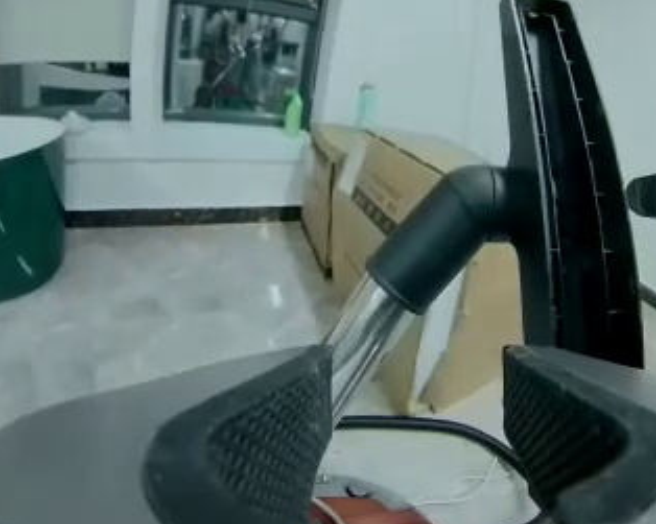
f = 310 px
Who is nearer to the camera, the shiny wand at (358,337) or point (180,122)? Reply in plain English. Of point (180,122) and the shiny wand at (358,337), the one nearer the lens is the shiny wand at (358,337).
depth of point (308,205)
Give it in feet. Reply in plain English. The photo places point (308,205) at a depth of 4.8 ft.
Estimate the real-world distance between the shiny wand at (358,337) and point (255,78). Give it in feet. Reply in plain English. Point (255,78) lies at a distance from the shiny wand at (358,337) of about 5.7 ft.
